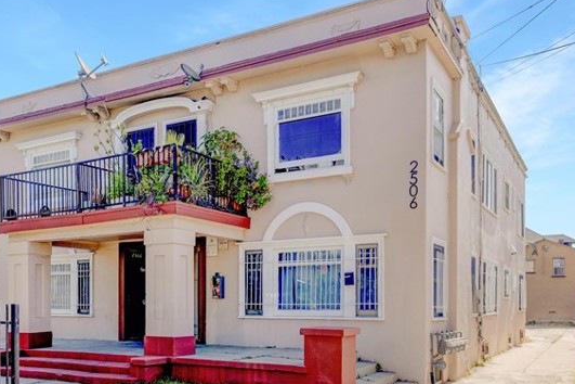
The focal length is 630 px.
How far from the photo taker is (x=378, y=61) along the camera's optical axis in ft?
40.1

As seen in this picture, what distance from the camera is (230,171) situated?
13.1m

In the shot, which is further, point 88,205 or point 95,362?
point 88,205

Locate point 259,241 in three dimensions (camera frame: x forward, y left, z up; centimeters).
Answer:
(1293, 60, -102)

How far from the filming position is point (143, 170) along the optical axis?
1209cm

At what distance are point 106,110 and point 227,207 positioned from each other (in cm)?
452

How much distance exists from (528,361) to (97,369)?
36.8 feet

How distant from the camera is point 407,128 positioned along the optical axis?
11.8 m

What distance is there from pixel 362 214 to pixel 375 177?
2.39ft

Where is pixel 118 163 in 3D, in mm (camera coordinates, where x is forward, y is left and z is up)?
(13608, 3741, 633)

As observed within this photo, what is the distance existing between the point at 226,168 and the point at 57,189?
4.20 m

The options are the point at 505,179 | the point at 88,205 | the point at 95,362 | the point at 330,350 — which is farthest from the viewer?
the point at 505,179

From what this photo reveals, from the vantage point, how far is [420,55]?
11.9 metres

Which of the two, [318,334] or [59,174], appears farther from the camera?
[59,174]

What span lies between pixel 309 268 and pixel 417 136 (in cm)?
322

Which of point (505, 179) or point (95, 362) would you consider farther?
point (505, 179)

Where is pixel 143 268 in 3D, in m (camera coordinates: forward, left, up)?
(14.88, 3.50, -1.85)

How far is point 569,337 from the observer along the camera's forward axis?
27198mm

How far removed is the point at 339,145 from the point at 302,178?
0.96 meters

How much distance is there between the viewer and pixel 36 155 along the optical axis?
637 inches

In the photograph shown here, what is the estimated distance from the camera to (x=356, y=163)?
1220 centimetres

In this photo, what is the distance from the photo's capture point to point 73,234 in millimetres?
12559

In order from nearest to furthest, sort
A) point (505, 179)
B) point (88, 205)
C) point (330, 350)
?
1. point (330, 350)
2. point (88, 205)
3. point (505, 179)
